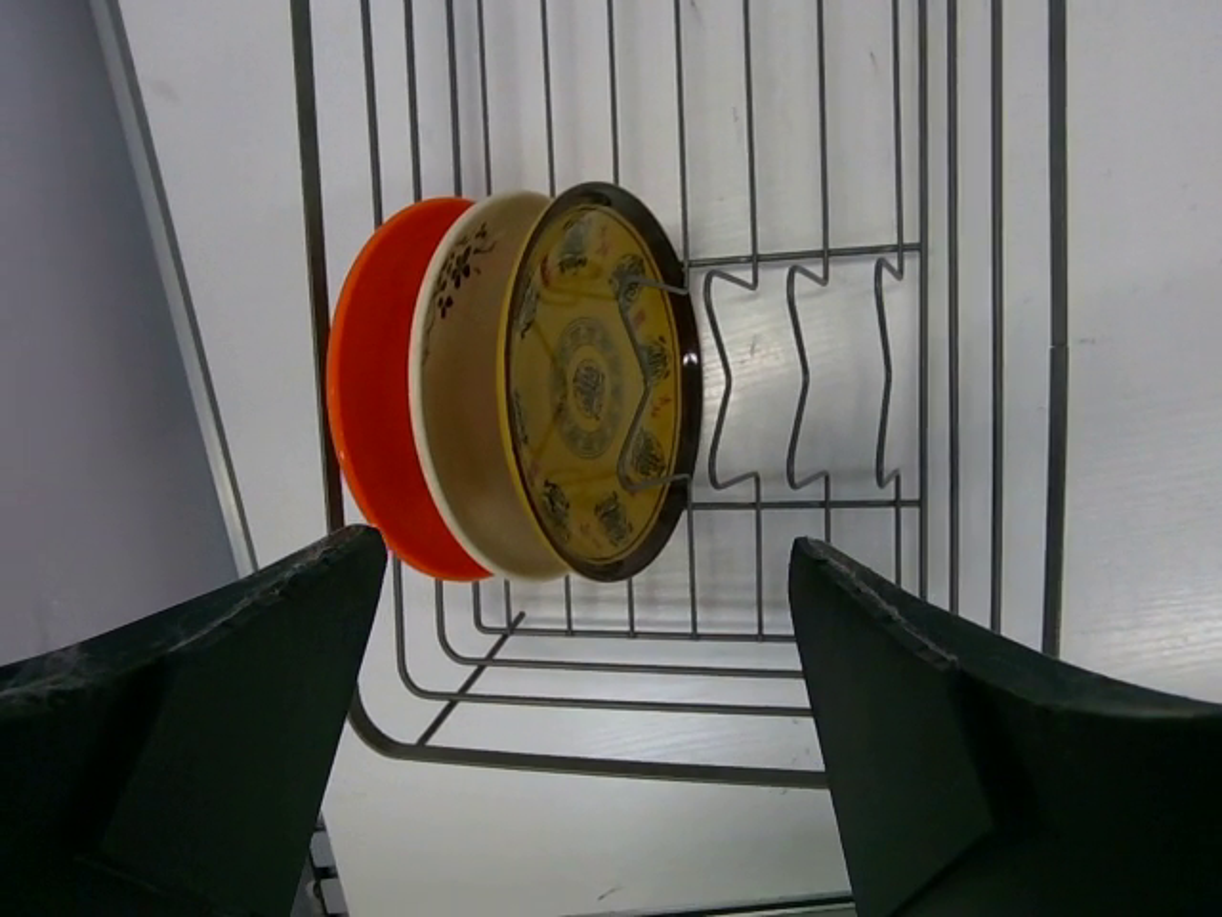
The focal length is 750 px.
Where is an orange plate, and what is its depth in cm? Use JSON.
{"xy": [367, 358], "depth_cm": 25.2}
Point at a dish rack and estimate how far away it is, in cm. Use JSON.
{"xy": [697, 631], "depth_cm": 36.8}
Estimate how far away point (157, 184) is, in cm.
40.7
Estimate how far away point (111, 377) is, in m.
0.40
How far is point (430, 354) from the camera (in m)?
0.24
